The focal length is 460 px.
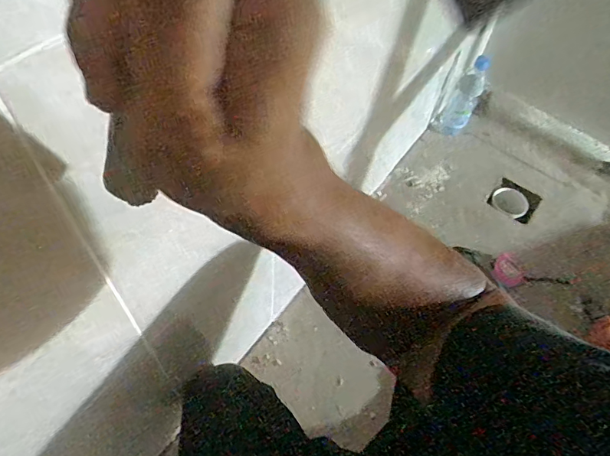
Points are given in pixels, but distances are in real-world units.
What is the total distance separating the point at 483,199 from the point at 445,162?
13.7cm

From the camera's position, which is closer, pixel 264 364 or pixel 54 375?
pixel 54 375

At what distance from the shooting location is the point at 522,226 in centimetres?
117.5

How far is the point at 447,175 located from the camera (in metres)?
1.192

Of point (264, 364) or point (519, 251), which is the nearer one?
point (264, 364)

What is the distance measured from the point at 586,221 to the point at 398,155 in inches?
21.55

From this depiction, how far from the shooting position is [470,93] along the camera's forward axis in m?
1.184

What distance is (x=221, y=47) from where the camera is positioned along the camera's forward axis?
0.424 ft

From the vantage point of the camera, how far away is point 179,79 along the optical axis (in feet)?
0.448

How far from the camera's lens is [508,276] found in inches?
40.57

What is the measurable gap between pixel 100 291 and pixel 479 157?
1.077 metres

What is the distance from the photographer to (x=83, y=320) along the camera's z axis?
428 mm

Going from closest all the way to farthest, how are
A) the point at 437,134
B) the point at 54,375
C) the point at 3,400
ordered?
the point at 3,400, the point at 54,375, the point at 437,134

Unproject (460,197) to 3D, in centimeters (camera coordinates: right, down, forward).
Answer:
(40.0, -7.8, 118.6)

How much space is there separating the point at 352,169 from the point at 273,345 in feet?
1.315

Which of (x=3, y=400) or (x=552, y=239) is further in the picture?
(x=552, y=239)

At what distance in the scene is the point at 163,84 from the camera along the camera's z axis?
13.9cm

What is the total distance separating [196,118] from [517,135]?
4.425 feet

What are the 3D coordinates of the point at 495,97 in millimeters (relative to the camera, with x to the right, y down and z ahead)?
(521, -357, 1265)

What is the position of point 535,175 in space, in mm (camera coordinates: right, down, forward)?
(630, -144, 1265)

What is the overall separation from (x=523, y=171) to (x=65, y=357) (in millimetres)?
1199

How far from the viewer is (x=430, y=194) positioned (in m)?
1.166

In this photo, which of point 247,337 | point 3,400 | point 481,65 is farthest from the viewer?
point 481,65
